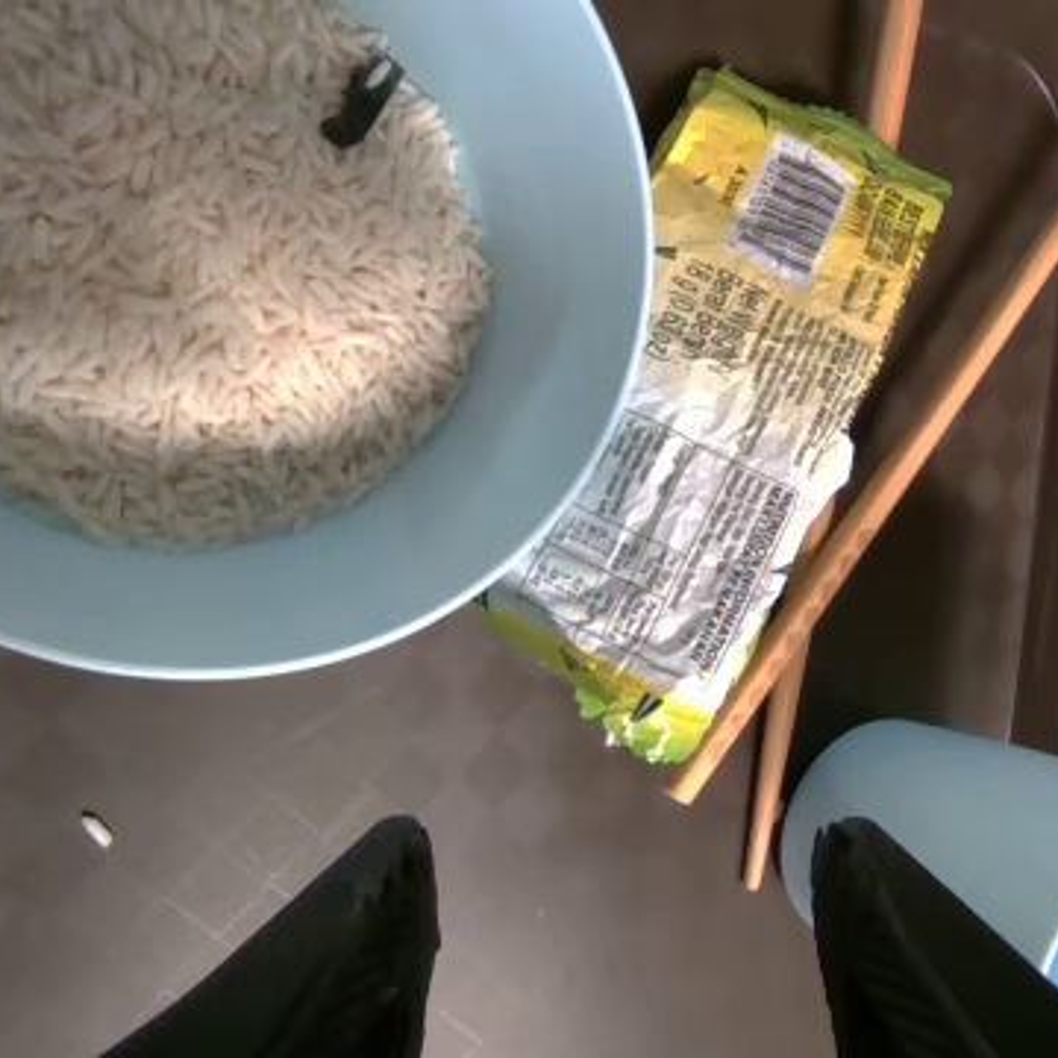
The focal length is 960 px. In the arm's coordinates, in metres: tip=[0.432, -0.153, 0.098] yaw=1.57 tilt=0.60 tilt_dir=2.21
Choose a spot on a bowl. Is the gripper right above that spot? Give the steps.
Bowl: pixel (280, 603)
Where the gripper would land: (369, 647)
Gap right in the image ≈ -0.021 m
Gap up in the image ≈ 0.016 m
Image right, in the arm's axes = (cos(yaw), sin(yaw)) = (cos(1.57), sin(1.57)) = (0.001, 1.000)
Image up, in the arm's axes = (-sin(yaw), cos(yaw)) = (-1.000, 0.001)
Move = gap right × image right + gap up × image up = -0.021 × (0.001, 1.000) + 0.016 × (-1.000, 0.001) = (-0.016, -0.021) m
New position = tip + move = (0.432, -0.153) + (-0.016, -0.021) = (0.416, -0.174) m
Length of the move = √((-0.016)² + (-0.021)²) = 0.026 m
Lined up (within 0.02 m)? 0.026 ≥ 0.02, so no
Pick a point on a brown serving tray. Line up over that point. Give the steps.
Brown serving tray: pixel (953, 645)
Where the gripper would land: (369, 647)
Gap right in the image ≈ 0.156 m
Gap up in the image ≈ -0.015 m
Image right, in the arm's axes = (cos(yaw), sin(yaw)) = (cos(1.57), sin(1.57)) = (0.001, 1.000)
Image up, in the arm's axes = (-sin(yaw), cos(yaw)) = (-1.000, 0.001)
Move = gap right × image right + gap up × image up = 0.156 × (0.001, 1.000) + (-0.015) × (-1.000, 0.001) = (0.015, 0.156) m
New position = tip + move = (0.432, -0.153) + (0.015, 0.156) = (0.447, 0.003) m
Length of the move = √(0.015² + 0.156²) = 0.157 m
Lined up before the move (within 0.02 m)? 0.157 ≥ 0.02, so no
